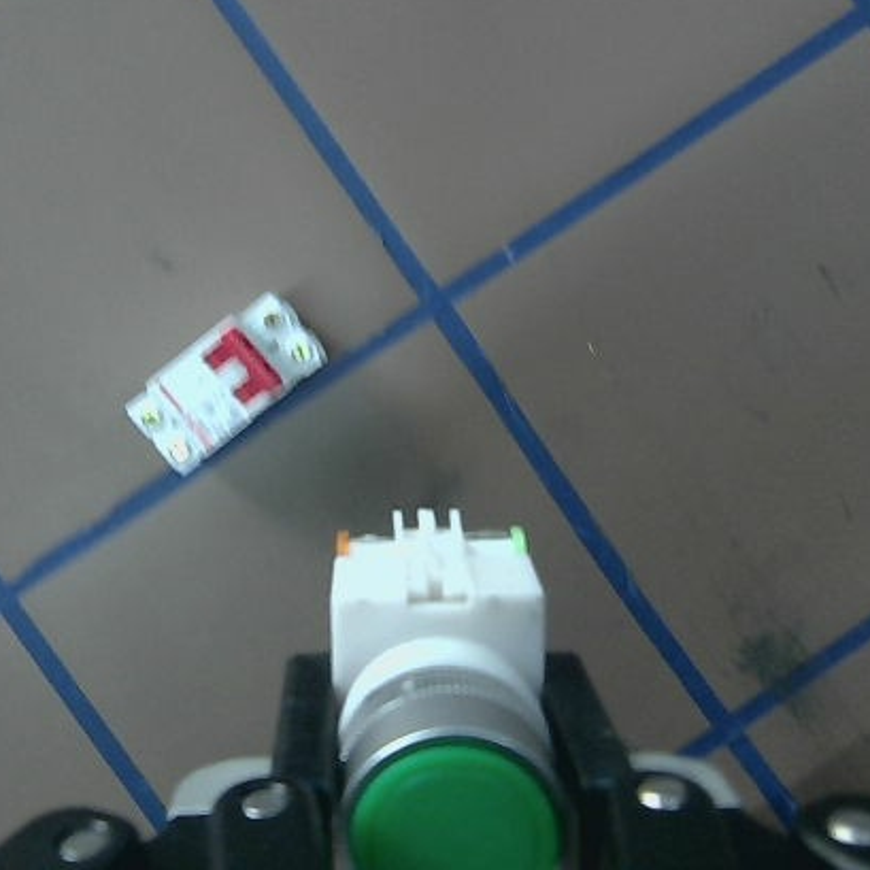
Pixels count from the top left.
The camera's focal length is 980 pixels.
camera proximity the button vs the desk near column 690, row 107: the button
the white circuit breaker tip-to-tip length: 8.0 cm
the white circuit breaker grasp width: 3.8 cm
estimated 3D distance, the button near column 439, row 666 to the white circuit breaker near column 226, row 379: 25.7 cm
